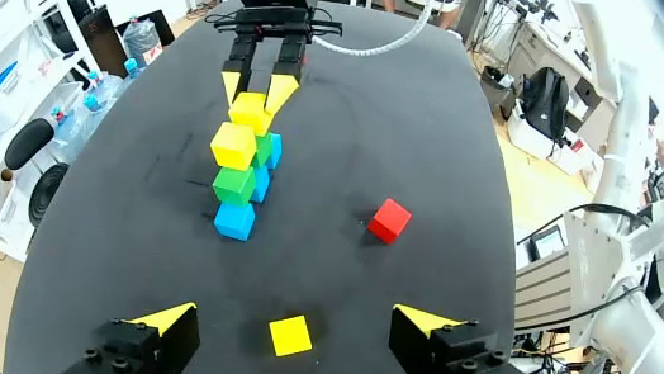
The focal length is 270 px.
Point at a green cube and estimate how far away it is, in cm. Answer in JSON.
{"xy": [235, 185], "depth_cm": 23.6}
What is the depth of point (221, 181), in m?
0.237
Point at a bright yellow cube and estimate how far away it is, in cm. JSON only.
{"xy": [246, 110], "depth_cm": 22.7}
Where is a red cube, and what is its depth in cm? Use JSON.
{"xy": [392, 217], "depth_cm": 25.5}
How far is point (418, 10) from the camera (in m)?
1.567
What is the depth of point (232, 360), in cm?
22.3
